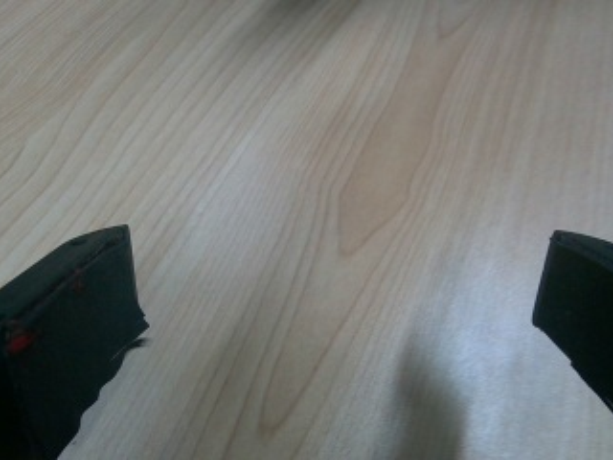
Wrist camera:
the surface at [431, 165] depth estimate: 16.0 cm
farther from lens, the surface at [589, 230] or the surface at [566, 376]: the surface at [589, 230]
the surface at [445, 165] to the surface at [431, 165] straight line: 0.5 cm
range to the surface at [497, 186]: 15.6 cm
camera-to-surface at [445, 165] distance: 16.1 cm
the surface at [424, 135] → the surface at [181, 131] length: 9.8 cm
